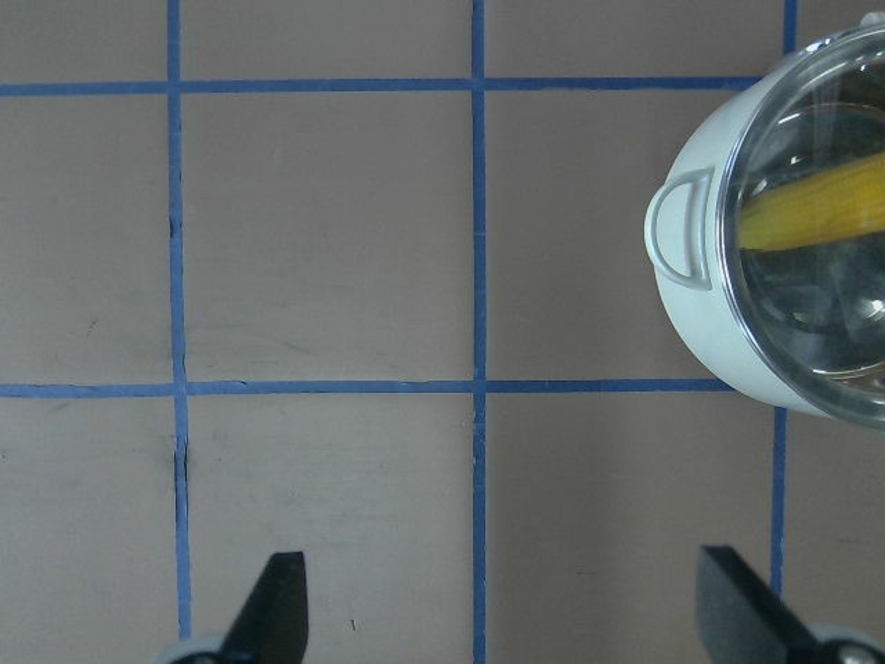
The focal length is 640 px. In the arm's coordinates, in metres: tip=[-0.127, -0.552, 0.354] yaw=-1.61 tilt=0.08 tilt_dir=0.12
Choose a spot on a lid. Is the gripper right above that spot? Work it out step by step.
Lid: pixel (804, 194)
Spot straight below the gripper: (467, 394)
Error right in the picture ≈ 0.222 m
Error up in the picture ≈ 0.141 m
Picture right, in the arm's axes = (cos(yaw), sin(yaw)) = (cos(-1.61), sin(-1.61)) = (-0.039, -0.999)
Picture up, in the arm's axes = (-sin(yaw), cos(yaw)) = (0.999, -0.039)
Move = error right × picture right + error up × picture up = 0.222 × (-0.039, -0.999) + 0.141 × (0.999, -0.039) = (0.132, -0.227) m
Goal = tip + move = (-0.127, -0.552) + (0.132, -0.227) = (0.005, -0.779) m
Distance to move = √(0.132² + (-0.227)²) = 0.263 m
Lined up (within 0.02 m)? 0.263 ≥ 0.02, so no
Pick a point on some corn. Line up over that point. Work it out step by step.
Corn: pixel (837, 204)
Spot straight below the gripper: (467, 394)
Error right in the picture ≈ 0.241 m
Error up in the picture ≈ 0.134 m
Picture right, in the arm's axes = (cos(yaw), sin(yaw)) = (cos(-1.61), sin(-1.61)) = (-0.039, -0.999)
Picture up, in the arm's axes = (-sin(yaw), cos(yaw)) = (0.999, -0.039)
Move = error right × picture right + error up × picture up = 0.241 × (-0.039, -0.999) + 0.134 × (0.999, -0.039) = (0.124, -0.246) m
Goal = tip + move = (-0.127, -0.552) + (0.124, -0.246) = (-0.003, -0.798) m
Distance to move = √(0.124² + (-0.246)²) = 0.275 m
Already lined up (within 0.02 m)? 0.275 ≥ 0.02, so no
